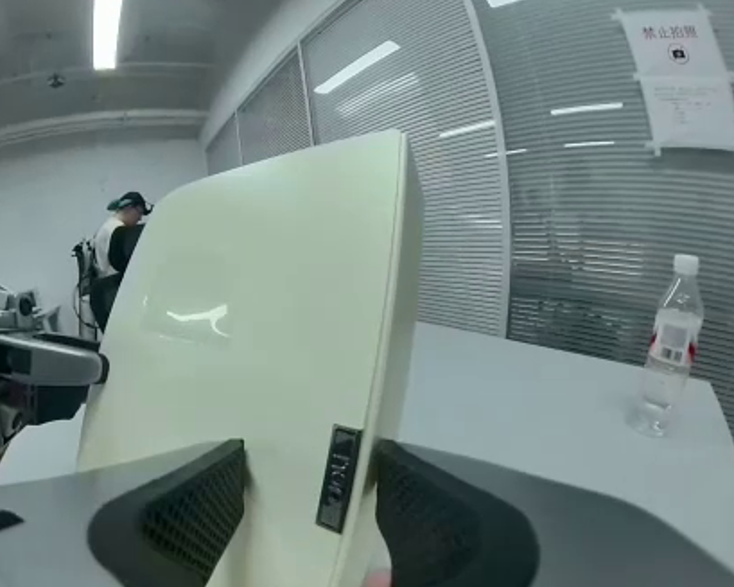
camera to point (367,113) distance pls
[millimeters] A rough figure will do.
~1327 mm.
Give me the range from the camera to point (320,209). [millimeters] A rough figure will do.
~109 mm.
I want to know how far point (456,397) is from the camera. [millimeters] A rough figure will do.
~415 mm.
